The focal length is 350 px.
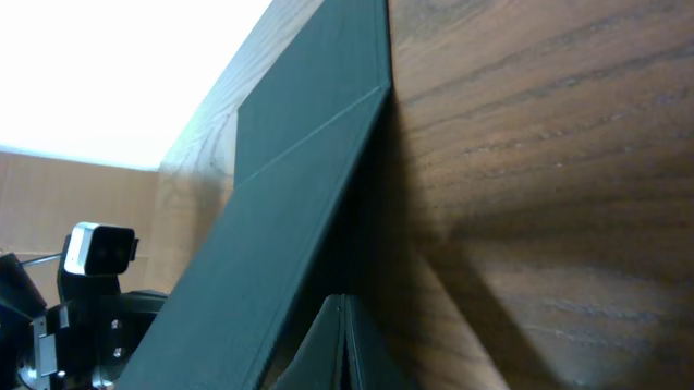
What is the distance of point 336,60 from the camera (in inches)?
6.88

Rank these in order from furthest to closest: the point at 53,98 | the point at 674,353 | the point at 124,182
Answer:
the point at 124,182 > the point at 53,98 > the point at 674,353

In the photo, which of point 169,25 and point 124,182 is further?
point 124,182

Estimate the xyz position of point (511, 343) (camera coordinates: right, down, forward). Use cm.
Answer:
(4.1, 3.7, 8.8)

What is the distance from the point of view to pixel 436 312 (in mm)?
109

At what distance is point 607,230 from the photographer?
74mm

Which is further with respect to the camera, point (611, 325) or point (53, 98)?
point (53, 98)

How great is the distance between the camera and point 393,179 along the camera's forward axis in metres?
0.132

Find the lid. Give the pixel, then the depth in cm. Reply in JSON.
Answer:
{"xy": [292, 206], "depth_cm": 15.4}

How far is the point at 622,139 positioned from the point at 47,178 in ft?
3.241

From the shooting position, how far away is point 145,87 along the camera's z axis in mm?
455

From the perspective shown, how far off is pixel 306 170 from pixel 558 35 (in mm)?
108

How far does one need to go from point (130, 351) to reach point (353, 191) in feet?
0.802

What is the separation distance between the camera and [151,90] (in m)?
0.464

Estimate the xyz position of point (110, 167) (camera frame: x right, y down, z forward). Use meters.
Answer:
(-0.560, -0.066, 0.824)

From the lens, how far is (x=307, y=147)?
17.8 cm

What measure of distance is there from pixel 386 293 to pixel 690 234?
0.085 m

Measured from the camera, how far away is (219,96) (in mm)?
393
